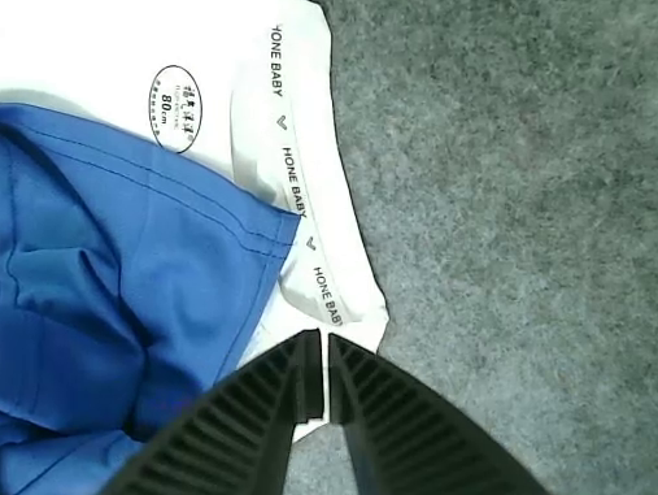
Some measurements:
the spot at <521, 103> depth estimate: 22 cm
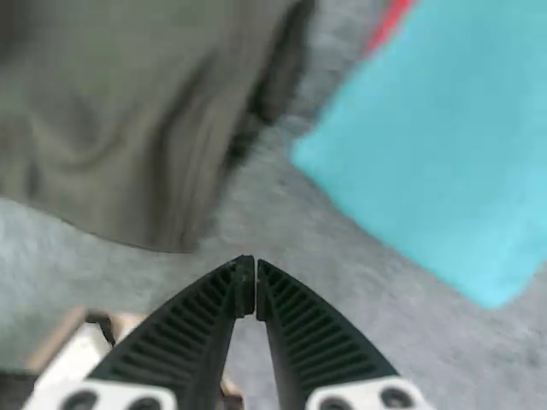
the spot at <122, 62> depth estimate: 21 cm
